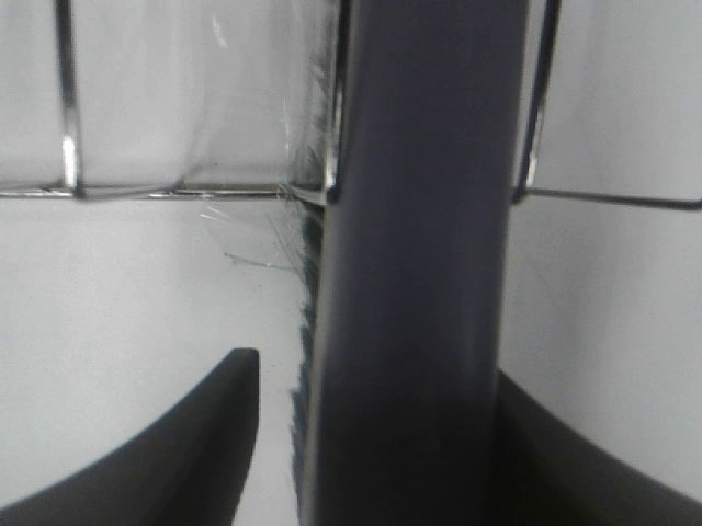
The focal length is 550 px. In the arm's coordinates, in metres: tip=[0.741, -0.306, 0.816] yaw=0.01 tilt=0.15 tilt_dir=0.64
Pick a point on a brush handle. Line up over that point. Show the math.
Brush handle: at (412, 254)
Where the gripper would land: (352, 386)
Gap right in the picture ≈ 0.007 m
Gap up in the picture ≈ 0.036 m
Picture right, in the arm's axes = (cos(yaw), sin(yaw)) = (cos(0.01), sin(0.01)) = (1.000, 0.010)
Picture up, in the arm's axes = (-sin(yaw), cos(yaw)) = (-0.010, 1.000)
Move = gap right · picture right + gap up · picture up = 0.007 · (1.000, 0.010) + 0.036 · (-0.010, 1.000) = (0.007, 0.036) m
Goal = tip + move = (0.741, -0.306) + (0.007, 0.036) = (0.748, -0.270) m
Length of the move = √(0.007² + 0.036²) = 0.037 m
Lined up to begin with (within 0.02 m)? 0.037 ≥ 0.02, so no
